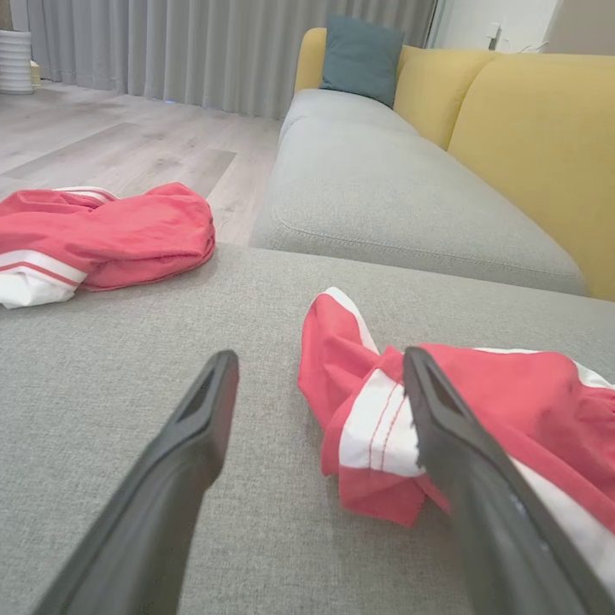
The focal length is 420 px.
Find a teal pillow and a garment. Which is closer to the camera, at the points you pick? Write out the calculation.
Teal pillow: at (361, 43), depth ≈ 240.9 cm
Garment: at (65, 237), depth ≈ 30.5 cm
Comparison: 30.5 < 240.9
Answer: garment
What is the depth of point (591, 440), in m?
0.227
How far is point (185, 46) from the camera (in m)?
3.164
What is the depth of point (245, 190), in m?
1.787
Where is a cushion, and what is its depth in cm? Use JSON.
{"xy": [372, 199], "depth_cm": 70.8}
